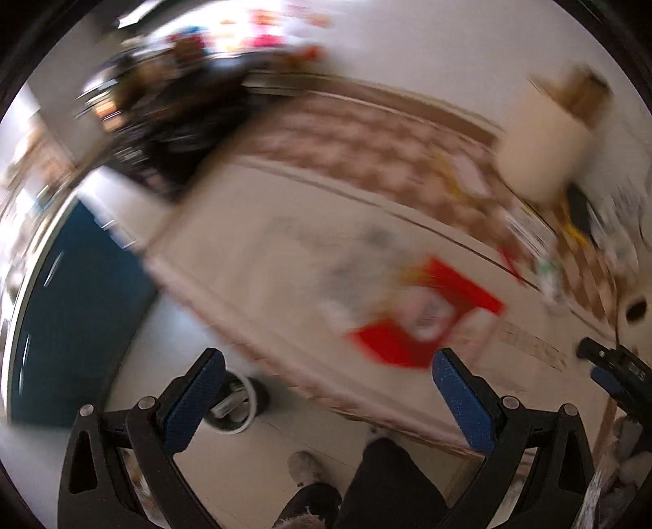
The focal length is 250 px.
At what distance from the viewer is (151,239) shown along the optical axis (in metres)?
0.370

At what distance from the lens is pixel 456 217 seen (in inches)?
13.73

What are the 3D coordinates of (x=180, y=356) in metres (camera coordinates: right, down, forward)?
(-0.715, 0.408, 1.016)

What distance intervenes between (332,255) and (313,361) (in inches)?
5.48

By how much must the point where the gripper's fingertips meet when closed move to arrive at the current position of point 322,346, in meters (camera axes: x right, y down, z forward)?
(-0.005, 0.051, 0.151)

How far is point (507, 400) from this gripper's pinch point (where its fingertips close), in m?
0.095

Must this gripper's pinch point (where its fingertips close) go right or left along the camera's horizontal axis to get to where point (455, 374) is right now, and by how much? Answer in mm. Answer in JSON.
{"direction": "right", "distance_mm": 54}

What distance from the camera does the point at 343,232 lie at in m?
0.344

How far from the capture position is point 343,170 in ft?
1.315

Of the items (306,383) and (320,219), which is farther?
(320,219)

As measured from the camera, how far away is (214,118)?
15.97 inches

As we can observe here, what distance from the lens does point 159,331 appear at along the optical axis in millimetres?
1073

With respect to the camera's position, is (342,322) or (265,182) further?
(265,182)

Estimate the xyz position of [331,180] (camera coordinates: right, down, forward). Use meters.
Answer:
(0.009, -0.154, 0.390)

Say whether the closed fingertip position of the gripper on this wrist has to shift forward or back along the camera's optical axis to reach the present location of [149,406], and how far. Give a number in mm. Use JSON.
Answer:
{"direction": "back", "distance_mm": 69}

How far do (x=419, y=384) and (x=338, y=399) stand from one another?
3.76 inches

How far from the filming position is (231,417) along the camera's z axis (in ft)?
2.541

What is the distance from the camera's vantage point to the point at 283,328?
29.3cm

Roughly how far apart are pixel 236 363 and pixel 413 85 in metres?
1.164

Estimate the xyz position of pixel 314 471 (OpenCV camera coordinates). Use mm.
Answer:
(-45, 769, 736)

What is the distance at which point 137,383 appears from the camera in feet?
3.147

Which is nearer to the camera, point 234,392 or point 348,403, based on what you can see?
point 348,403

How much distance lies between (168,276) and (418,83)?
621 millimetres

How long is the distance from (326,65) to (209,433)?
1409 mm

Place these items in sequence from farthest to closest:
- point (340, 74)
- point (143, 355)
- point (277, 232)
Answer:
point (143, 355) > point (340, 74) > point (277, 232)

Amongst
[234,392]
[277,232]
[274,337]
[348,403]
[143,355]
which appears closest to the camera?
[348,403]

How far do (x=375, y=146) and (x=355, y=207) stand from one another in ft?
0.550
